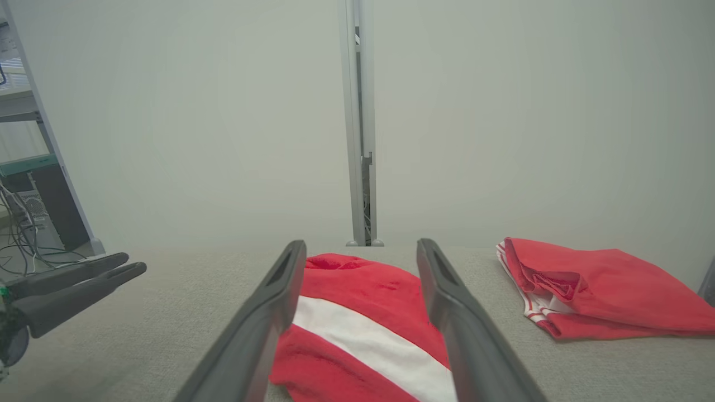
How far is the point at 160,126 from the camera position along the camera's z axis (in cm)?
77.6

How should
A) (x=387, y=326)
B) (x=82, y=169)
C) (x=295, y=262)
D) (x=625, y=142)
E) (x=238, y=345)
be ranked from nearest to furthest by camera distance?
(x=238, y=345) → (x=295, y=262) → (x=387, y=326) → (x=625, y=142) → (x=82, y=169)

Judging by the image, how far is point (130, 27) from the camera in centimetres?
68.5

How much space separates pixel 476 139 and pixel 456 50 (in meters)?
0.208

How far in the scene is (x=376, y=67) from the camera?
0.659 meters

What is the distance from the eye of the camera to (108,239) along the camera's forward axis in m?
0.960

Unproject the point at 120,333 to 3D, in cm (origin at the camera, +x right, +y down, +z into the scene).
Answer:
(-27.0, 12.7, 30.6)

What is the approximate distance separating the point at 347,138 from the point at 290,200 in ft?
0.798

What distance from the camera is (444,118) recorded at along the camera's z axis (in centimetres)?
67.5

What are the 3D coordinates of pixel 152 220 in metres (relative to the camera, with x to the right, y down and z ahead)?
(-0.673, -0.005, 0.900)

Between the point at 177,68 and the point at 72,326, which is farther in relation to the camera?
the point at 177,68

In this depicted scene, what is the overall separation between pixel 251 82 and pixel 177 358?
0.664m

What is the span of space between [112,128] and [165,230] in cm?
33.9

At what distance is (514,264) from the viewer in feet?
1.225

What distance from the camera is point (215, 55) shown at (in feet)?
2.265

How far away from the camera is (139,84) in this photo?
0.740 m

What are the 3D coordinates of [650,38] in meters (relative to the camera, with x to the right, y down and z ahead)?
(0.627, -0.391, 0.538)

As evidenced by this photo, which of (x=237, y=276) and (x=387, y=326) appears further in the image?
(x=237, y=276)

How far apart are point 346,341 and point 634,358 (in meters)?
0.275

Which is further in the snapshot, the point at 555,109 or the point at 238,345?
the point at 555,109

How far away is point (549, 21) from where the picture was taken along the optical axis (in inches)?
22.30

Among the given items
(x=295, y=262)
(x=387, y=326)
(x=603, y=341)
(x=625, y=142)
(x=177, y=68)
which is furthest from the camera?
(x=177, y=68)

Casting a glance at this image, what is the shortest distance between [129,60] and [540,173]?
3.672ft
